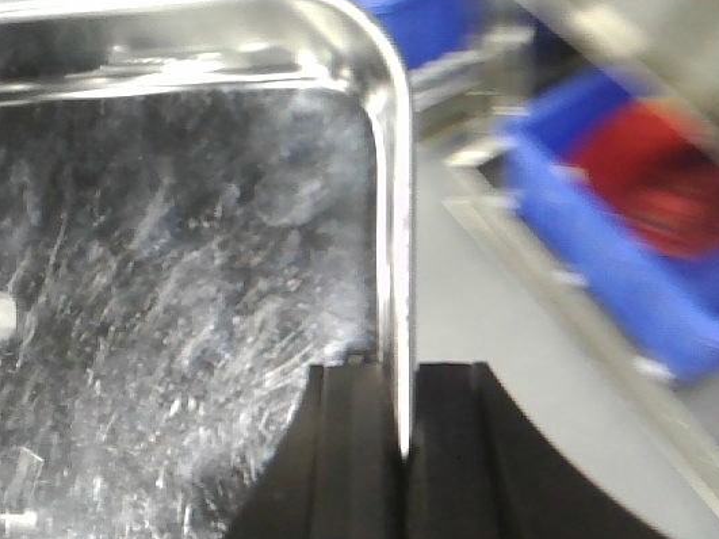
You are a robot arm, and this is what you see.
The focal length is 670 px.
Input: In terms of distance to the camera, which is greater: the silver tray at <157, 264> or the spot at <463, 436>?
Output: the silver tray at <157, 264>
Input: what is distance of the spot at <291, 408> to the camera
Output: 17.1 centimetres
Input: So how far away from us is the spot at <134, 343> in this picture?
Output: 16.0 centimetres
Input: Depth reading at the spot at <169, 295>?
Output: 15.8 centimetres
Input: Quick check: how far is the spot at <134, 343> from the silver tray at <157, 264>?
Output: 1.9 centimetres
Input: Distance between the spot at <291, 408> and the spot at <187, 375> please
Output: 2.9 centimetres
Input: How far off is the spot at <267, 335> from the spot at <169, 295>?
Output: 2.5 centimetres
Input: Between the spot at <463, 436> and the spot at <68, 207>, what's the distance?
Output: 12.0 centimetres
